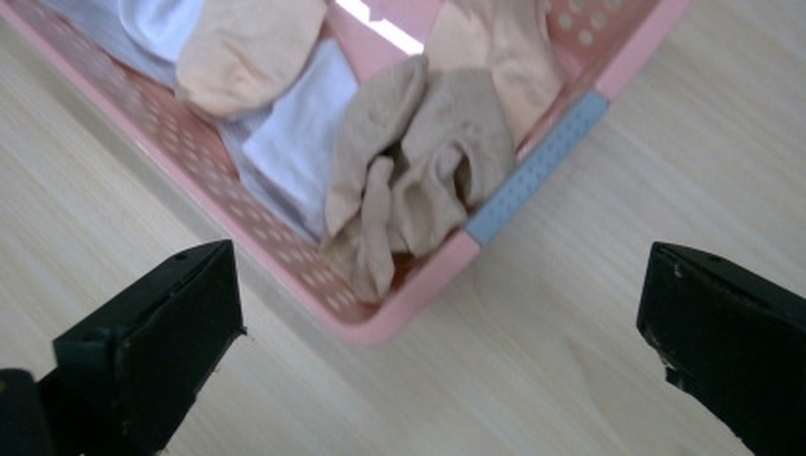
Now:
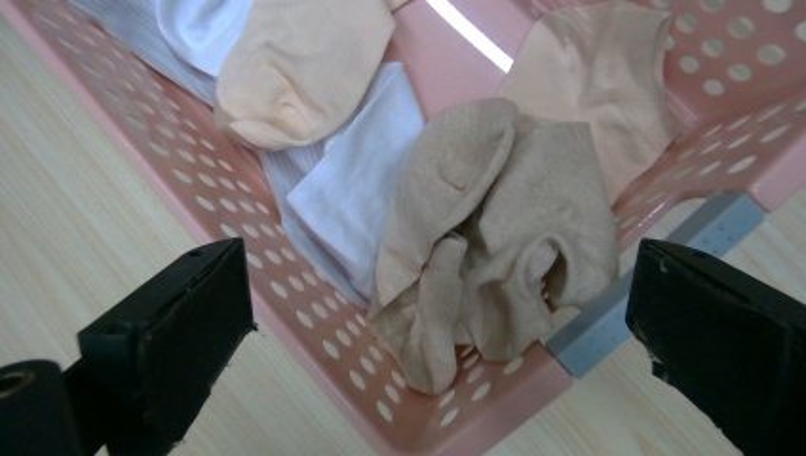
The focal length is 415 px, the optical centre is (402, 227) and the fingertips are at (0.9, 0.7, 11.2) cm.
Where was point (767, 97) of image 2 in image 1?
[619, 36]
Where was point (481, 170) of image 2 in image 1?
[399, 103]
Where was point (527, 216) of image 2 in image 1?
[437, 132]
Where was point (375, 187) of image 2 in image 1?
[320, 140]
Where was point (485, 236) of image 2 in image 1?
[406, 152]
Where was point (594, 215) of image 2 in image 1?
[493, 130]
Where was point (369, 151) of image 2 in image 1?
[312, 110]
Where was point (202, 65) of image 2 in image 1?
[162, 53]
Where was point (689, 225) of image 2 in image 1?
[557, 119]
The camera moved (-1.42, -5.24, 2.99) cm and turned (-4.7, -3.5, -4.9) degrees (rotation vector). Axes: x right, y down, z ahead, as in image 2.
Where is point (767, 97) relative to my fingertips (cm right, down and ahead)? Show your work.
Match in image 1: (619, 36)
Lens distortion: small
Corrected for the turn = (619, 36) rotated by (4.7, 3.5, 4.9) degrees = (681, 7)
Disparity in y = 7 - 97 = -90 px
Pixels from centre = 7 - 227 = -220 px
Depth = (focal length × move down - pixels from centre × move ahead) / disparity = (415 × (-5.24) - (-220) × 2.99) / (-90) = (-2174.6 - (-657.8)) / (-90) = -1516.8 / (-90) = 16.9 cm
Right of the camera = (x - centre x) × depth / focal length = (767 - 402) × 16.9 / 415 = 14.9 cm
Down from the camera = (y - centre y) × depth / focal length = (97 - 227) × 16.9 / 415 = -5.3 cm
Offset = (right, down, depth) - fingertips = (14.9, -5.3, 16.9) - (0.9, 0.7, 11.2) = (14.0, -6.0, 5.7) cm
Between the fingers? no
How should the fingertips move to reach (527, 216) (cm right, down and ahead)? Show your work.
Match in image 1: (437, 132)
Lens distortion: small
Corrected for the turn = (437, 132) rotated by (4.7, 3.5, 4.9) degrees = (474, 99)
Disparity in y = 99 - 216 = -117 px
Pixels from centre = 99 - 227 = -128 px
Depth = (focal length × move down - pixels from centre × move ahead) / disparity = (415 × (-5.24) - (-128) × 2.99) / (-117) = (-2174.6 - (-382.72)) / (-117) = -1791.88 / (-117) = 15.3 cm
Right of the camera = (x - centre x) × depth / focal length = (527 - 402) × 15.3 / 415 = 4.6 cm
Down from the camera = (y - centre y) × depth / focal length = (216 - 227) × 15.3 / 415 = -0.4 cm
Offset = (right, down, depth) - fingertips = (4.6, -0.4, 15.3) - (0.9, 0.7, 11.2) = (3.7, -1.1, 4.1) cm
Between the fingers? no
